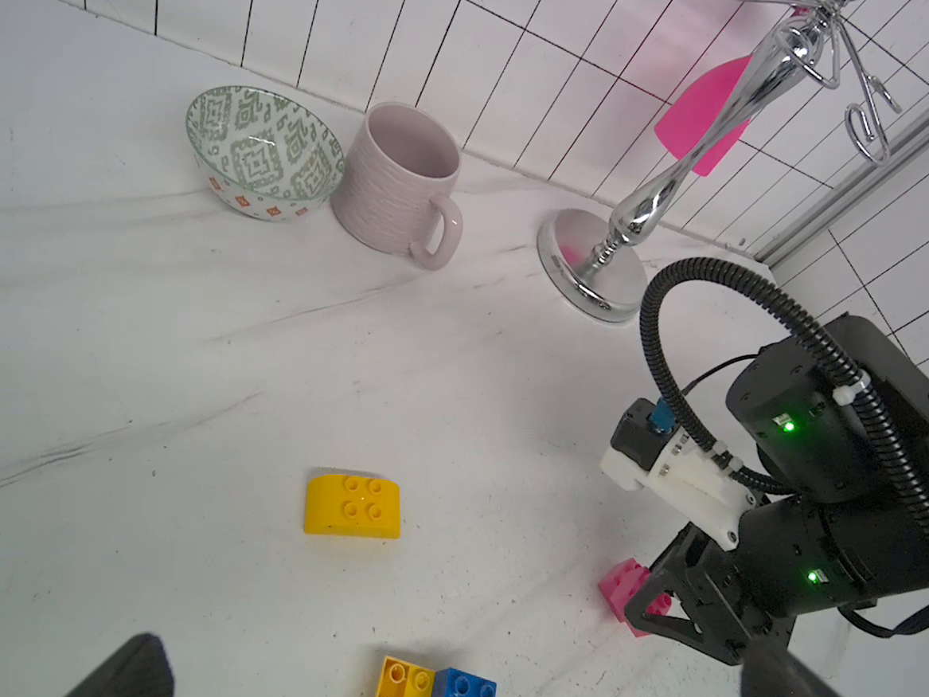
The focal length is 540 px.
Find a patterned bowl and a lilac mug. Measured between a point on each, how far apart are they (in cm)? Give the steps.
Patterned bowl: at (270, 152), depth ≈ 44.5 cm
Lilac mug: at (392, 199), depth ≈ 44.4 cm
Difference across the image ≈ 10.9 cm
Depth difference = 44.5 - 44.4 = 0.1 cm
Distance = √(difference across the image² + depth difference²) = √(10.9² + 0.1²) = 10.9 cm
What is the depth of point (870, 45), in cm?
64.5
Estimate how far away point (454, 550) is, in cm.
37.8
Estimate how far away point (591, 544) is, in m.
0.44
